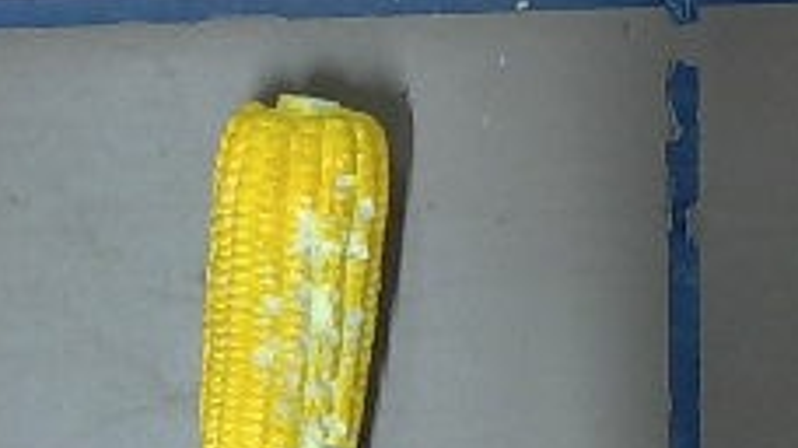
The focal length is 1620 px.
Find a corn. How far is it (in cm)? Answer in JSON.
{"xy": [299, 197], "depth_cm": 46.4}
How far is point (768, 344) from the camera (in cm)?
51.6
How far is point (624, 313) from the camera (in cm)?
51.4
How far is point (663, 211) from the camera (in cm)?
50.8
